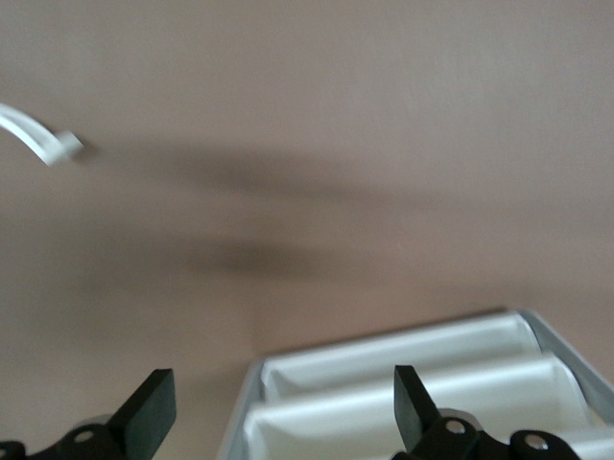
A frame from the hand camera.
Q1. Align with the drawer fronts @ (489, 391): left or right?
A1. right

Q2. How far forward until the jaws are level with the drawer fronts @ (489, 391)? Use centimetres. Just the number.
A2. 11.6

